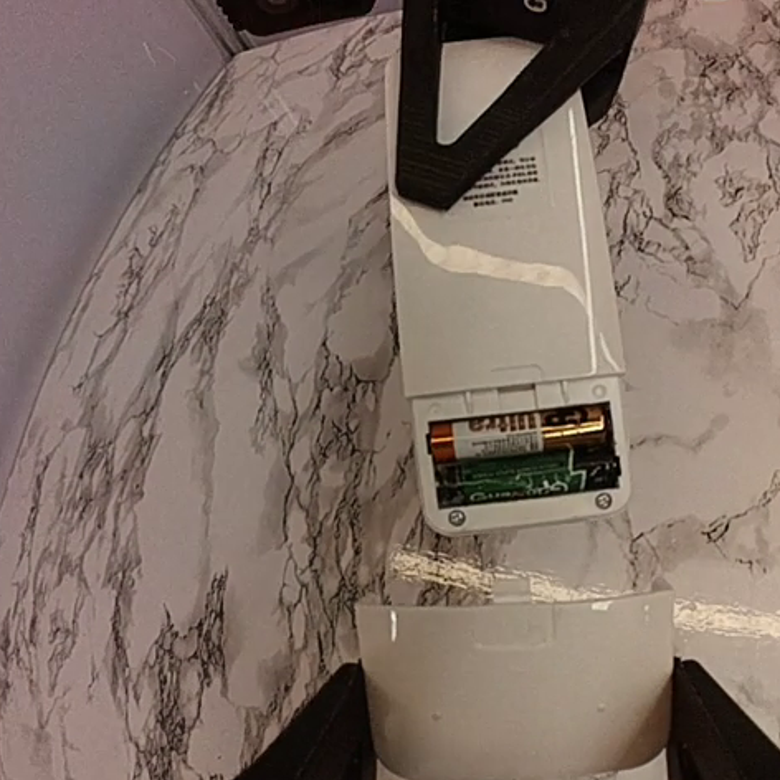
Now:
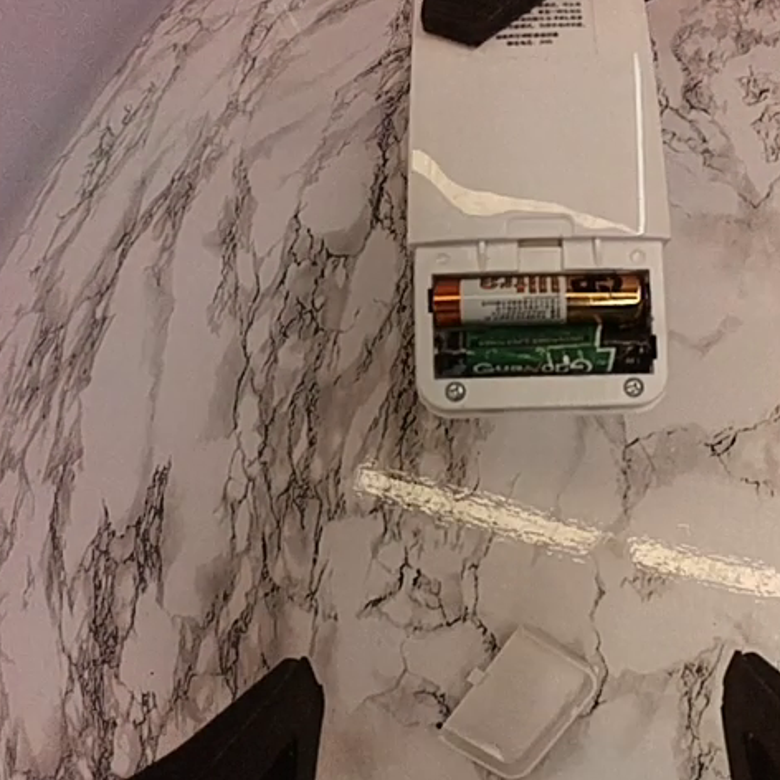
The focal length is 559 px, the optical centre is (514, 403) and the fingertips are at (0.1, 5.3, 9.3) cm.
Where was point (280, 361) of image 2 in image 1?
[322, 479]
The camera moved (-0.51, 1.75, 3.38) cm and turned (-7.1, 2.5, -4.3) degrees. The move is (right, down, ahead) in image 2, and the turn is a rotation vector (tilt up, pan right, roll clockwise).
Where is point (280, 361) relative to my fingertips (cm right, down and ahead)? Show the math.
Match in image 1: (322, 479)
Lens distortion: too large to triangulate
Depth by eye ≈ 25.4 cm
Right of the camera ≈ -11.3 cm
Down from the camera ≈ -2.1 cm
Offset = (right, down, depth) - fingertips = (-11.3, -2.1, 25.4) - (0.1, 5.3, 9.3) = (-11.4, -7.4, 16.1) cm
Between the fingers? no
